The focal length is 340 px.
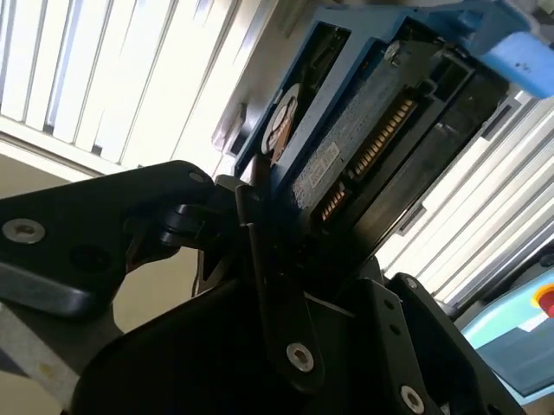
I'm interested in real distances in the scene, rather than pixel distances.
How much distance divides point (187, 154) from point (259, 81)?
0.091m

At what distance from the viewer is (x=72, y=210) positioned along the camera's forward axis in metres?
0.076

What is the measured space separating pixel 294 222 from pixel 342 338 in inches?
1.70

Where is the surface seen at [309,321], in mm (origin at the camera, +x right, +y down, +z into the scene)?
(8, 26, 76)

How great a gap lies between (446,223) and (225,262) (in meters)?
0.316

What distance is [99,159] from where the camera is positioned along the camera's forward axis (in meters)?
0.304

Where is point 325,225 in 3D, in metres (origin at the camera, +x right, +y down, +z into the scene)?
(0.016, 0.006, 0.108)

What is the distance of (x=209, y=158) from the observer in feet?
1.005

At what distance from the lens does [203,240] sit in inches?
4.18

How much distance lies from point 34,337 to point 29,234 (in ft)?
0.065

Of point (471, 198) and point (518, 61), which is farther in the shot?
point (471, 198)

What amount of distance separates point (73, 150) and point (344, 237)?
0.284 m

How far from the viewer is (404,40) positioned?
99 mm

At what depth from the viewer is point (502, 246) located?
1.225ft

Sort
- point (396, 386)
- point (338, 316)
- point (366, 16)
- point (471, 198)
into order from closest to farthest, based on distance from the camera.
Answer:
1. point (396, 386)
2. point (338, 316)
3. point (366, 16)
4. point (471, 198)

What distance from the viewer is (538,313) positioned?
1.208ft

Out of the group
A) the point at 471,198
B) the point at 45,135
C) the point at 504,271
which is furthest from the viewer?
the point at 504,271

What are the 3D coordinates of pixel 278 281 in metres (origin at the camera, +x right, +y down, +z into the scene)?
(0.001, 0.018, 0.083)

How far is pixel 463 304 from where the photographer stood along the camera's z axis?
0.415 metres

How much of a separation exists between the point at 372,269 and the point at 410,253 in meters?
0.283

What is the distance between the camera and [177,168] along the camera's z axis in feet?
0.358

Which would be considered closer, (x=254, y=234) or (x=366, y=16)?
(x=254, y=234)
